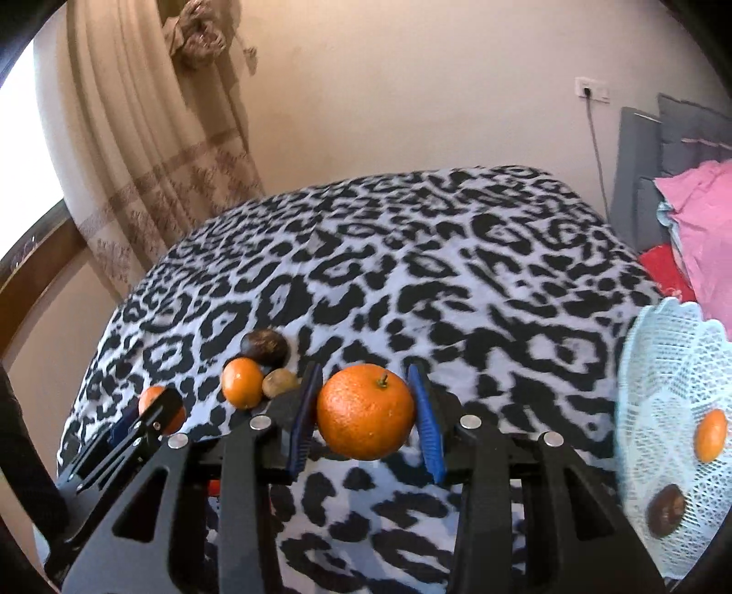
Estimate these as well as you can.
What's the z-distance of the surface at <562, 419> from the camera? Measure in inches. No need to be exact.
6 inches
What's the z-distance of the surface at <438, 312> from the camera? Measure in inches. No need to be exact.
9 inches
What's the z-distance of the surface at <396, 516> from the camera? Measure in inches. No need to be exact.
5 inches
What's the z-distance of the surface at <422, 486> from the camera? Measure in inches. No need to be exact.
6 inches
